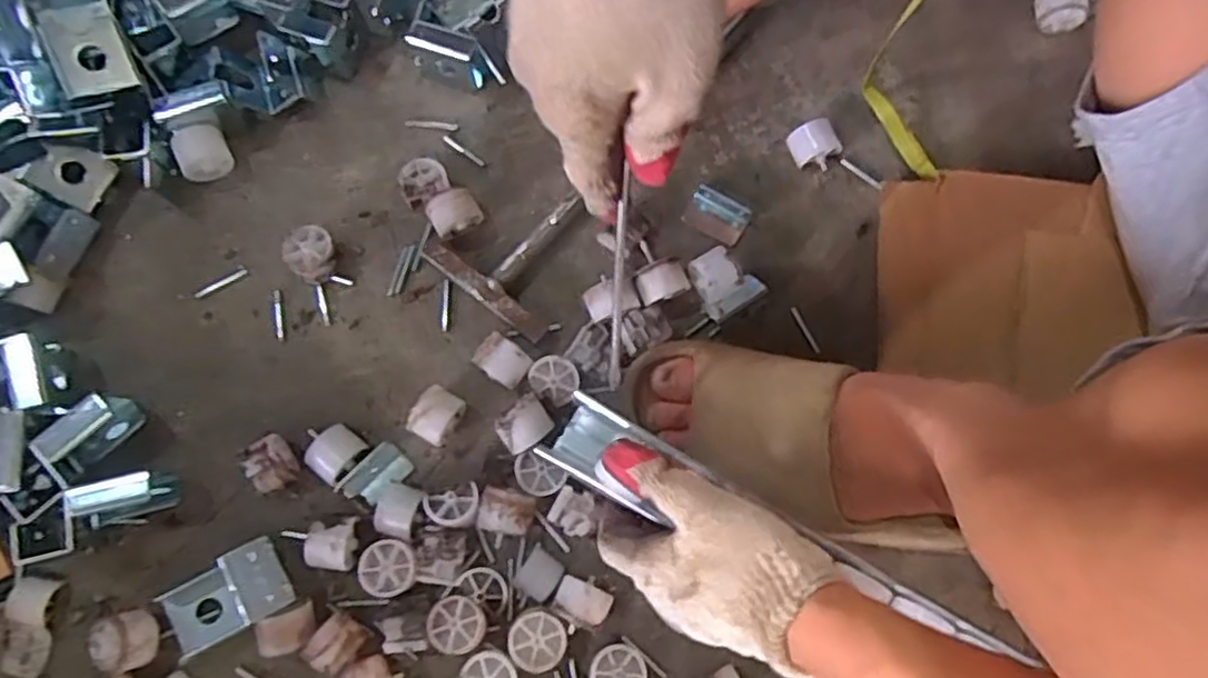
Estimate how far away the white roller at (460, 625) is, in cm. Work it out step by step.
Edge pixels: (425, 625), (487, 625)
Physical size ≈ 3.9 cm
Size in the image = 487 − 425 = 62 px
Focal length ≈ 770 px
Depth = focal length × physical size / size in the image = 770 × 3.9 / 62 = 48.4 cm
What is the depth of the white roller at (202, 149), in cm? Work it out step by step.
Edge pixels: (190, 124), (213, 181)
Physical size ≈ 4.4 cm
Size in the image = √((213 − 190)² + (181 − 124)²) = 61 px
Depth = focal length × physical size / size in the image = 770 × 4.4 / 61 = 55.5 cm
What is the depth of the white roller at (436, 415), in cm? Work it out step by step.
Edge pixels: (450, 392), (420, 438)
Physical size ≈ 3.7 cm
Size in the image = √((450 − 420)² + (438 − 392)²) = 55 px
Depth = focal length × physical size / size in the image = 770 × 3.7 / 55 = 51.8 cm
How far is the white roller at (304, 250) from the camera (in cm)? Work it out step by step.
Edge pixels: (309, 224), (309, 283)
Physical size ≈ 4.2 cm
Size in the image = 283 − 224 = 59 px
Depth = focal length × physical size / size in the image = 770 × 4.2 / 59 = 54.8 cm
